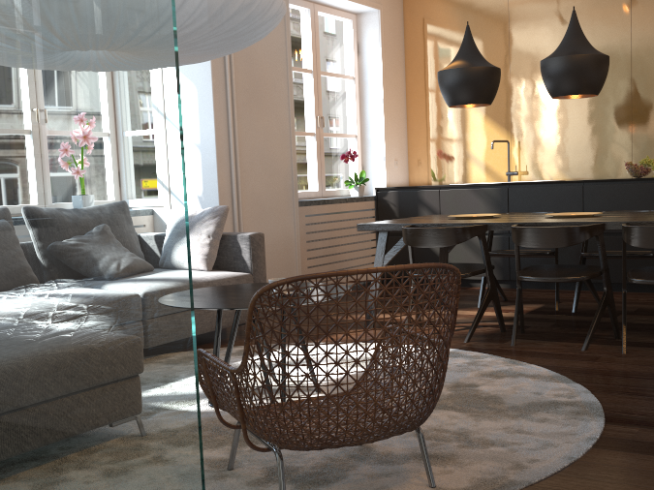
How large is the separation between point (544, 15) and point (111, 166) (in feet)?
21.6

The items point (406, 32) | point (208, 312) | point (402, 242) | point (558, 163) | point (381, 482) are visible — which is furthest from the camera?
point (406, 32)

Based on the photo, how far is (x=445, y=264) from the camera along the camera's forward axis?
2.44 meters

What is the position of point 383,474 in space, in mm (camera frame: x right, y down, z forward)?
(181, 740, 2723)

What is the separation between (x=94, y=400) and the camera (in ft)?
5.69

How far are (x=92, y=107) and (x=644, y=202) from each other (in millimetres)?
5632

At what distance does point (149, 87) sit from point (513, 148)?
654cm

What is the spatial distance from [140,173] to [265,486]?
1.39 m

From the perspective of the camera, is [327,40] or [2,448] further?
[327,40]

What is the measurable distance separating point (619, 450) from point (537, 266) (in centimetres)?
223

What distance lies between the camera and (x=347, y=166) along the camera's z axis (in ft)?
182

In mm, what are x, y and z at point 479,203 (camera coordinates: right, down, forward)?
(1291, -348, 7249)

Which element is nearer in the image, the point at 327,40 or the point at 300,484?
the point at 300,484

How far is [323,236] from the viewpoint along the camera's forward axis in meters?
7.10

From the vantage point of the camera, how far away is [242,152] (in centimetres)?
624

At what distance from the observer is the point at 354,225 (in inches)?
296

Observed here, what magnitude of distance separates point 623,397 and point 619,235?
3341 mm

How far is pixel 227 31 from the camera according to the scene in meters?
3.09

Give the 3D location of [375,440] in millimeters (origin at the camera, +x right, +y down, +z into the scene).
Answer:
(140, 562, 2442)

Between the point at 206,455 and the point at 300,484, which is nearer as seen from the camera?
the point at 300,484

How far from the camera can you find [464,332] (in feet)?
17.1

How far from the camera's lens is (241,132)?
6.23 m

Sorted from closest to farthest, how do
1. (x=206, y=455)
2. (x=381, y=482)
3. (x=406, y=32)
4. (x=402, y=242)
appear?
(x=381, y=482) < (x=206, y=455) < (x=402, y=242) < (x=406, y=32)
